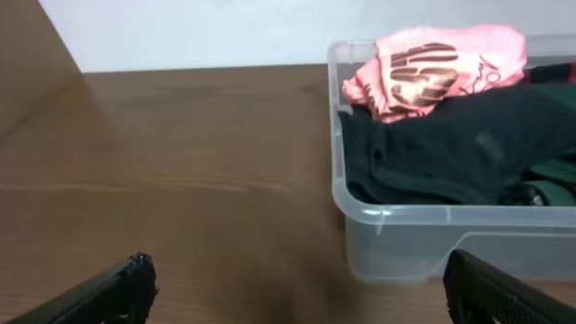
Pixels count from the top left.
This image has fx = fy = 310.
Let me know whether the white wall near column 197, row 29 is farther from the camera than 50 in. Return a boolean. false
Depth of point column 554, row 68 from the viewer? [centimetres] Roughly 37.8 cm from the viewpoint.
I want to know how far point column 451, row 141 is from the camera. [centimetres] It's about 23.8 cm away.
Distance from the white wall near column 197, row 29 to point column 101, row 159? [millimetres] It comes to 322 mm.
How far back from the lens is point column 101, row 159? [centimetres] Close to 46.7 cm.
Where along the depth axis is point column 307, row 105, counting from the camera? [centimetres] The depth is 53.1 cm.
